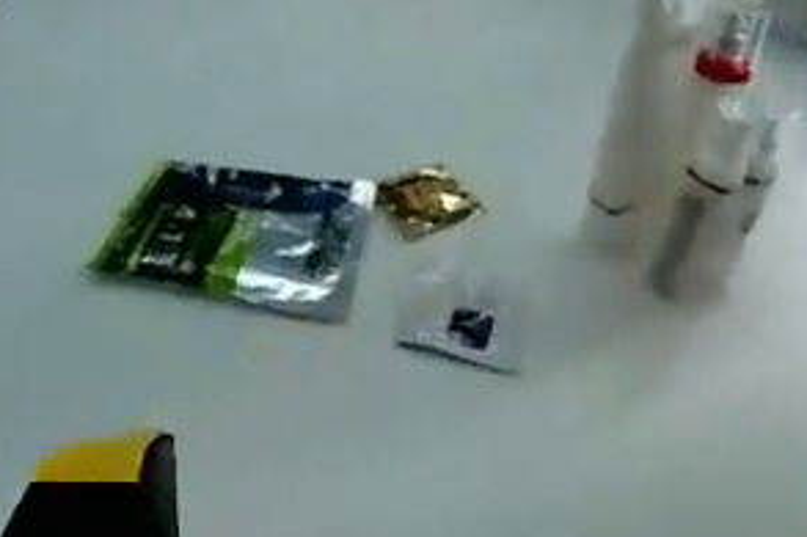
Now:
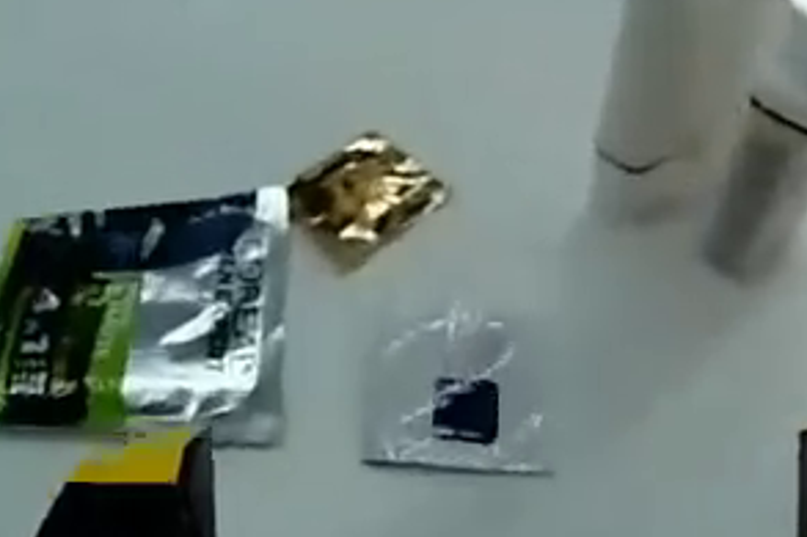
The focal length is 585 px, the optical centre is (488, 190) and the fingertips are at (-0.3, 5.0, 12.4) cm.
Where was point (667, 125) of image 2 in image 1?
[633, 181]
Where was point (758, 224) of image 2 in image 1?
[687, 252]
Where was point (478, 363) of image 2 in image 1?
[485, 306]
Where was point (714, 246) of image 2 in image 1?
[658, 265]
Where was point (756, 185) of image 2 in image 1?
[687, 227]
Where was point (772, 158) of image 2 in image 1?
[696, 208]
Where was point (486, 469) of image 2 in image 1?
[478, 362]
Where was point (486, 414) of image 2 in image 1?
[483, 333]
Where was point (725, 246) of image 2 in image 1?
[665, 265]
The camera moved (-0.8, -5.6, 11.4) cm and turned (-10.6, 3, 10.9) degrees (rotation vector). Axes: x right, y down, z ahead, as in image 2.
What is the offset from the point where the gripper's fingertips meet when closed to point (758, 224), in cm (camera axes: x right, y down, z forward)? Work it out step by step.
Match in image 1: (687, 252)
Lens distortion: large, but it has little effect on this depth
Without the rotation = (687, 252) rotated by (10.6, -3, -10.9) degrees = (652, 109)
Parallax in y = 109 - 224 = -115 px
Pixels from centre = 109 - 190 = -81 px
Depth = (focal length * move down - pixels from centre * move ahead) / parallax = (585 * (-5.6) - (-81) * 11.4) / (-115) = (-3276 - (-923.4)) / (-115) = -2352.6 / (-115) = 20.5 cm
Right of the camera: about 10.3 cm
Down from the camera: about 1.3 cm
Offset = (right, down, depth) - fingertips = (10.3, 1.3, 20.5) - (-0.3, 5.0, 12.4) = (10.6, -3.7, 8.1) cm
Between the fingers? no
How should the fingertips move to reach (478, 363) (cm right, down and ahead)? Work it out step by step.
Match in image 1: (485, 306)
Lens distortion: small
Without the rotation = (485, 306) rotated by (10.6, -3, -10.9) degrees = (466, 198)
Parallax in y = 198 - 363 = -165 px
Pixels from centre = 198 - 190 = 8 px
Depth = (focal length * move down - pixels from centre * move ahead) / parallax = (585 * (-5.6) - 8 * 11.4) / (-165) = (-3276 - 91.2) / (-165) = -3367.2 / (-165) = 20.4 cm
Right of the camera: about -0.3 cm
Down from the camera: about 6.2 cm
Offset = (right, down, depth) - fingertips = (-0.3, 6.2, 20.4) - (-0.3, 5.0, 12.4) = (0.0, 1.2, 8.0) cm
Between the fingers? no
